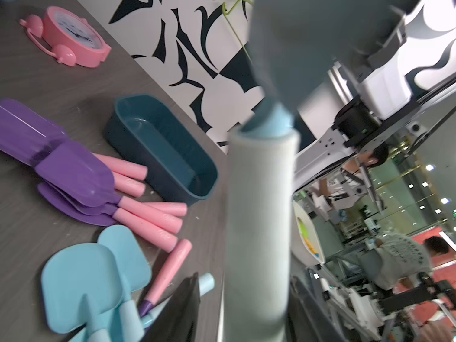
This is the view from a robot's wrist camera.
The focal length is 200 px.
1. my fingertips and the pale handle at pixel (150, 232): how far apart?
26.4 cm
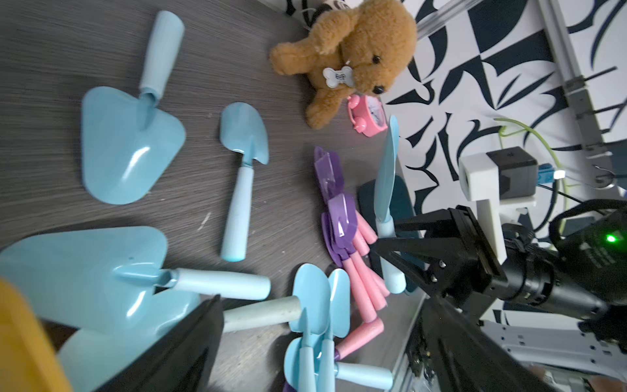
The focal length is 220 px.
2. my fingertips and the pale handle at pixel (279, 311): how far apart?
17.3 cm
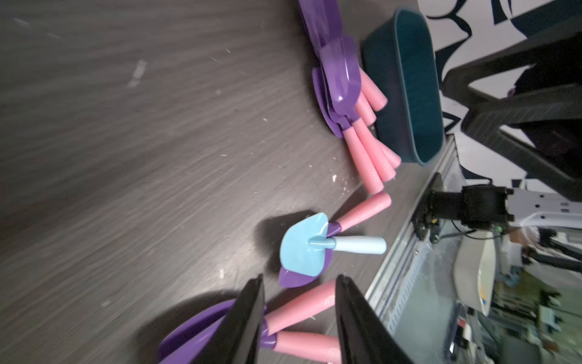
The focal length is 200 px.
3. my fingertips and the pale blue handle: how far apart?
21.0 cm
